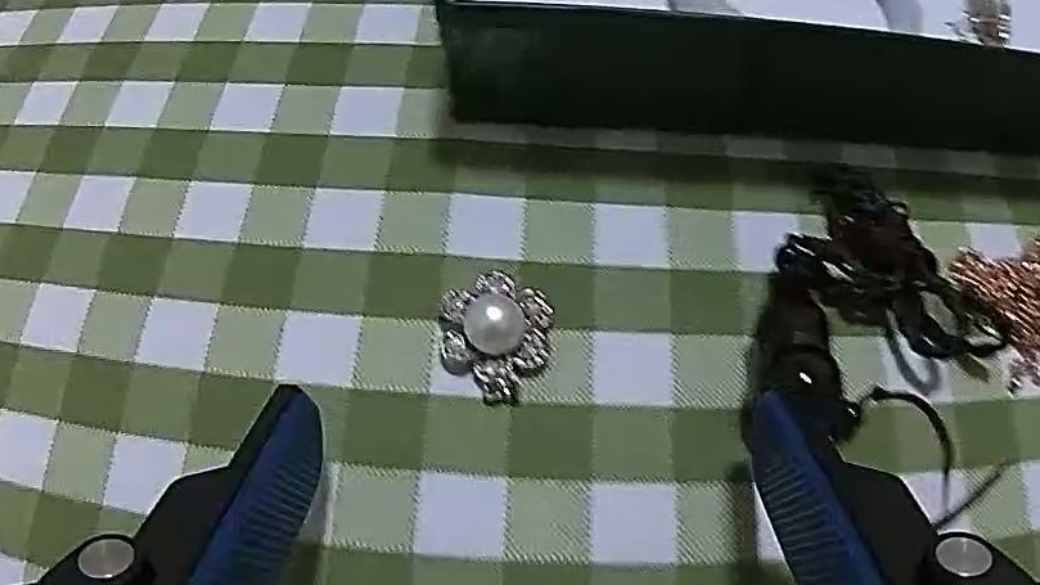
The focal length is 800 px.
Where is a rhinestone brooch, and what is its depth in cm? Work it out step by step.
Position in the image: (491, 325)
Opposite edges: (449, 293), (540, 371)
Apparent size = √((540 − 449)² + (371 − 293)²) = 120 px
Physical size ≈ 2.1 cm
Depth = focal length × physical size ÷ apparent size = 800 × 2.1 ÷ 120 = 14.0 cm
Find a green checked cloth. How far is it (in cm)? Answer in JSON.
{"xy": [35, 129], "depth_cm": 16.6}
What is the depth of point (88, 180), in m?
0.158
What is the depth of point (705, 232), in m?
0.158
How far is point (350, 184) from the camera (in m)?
0.160
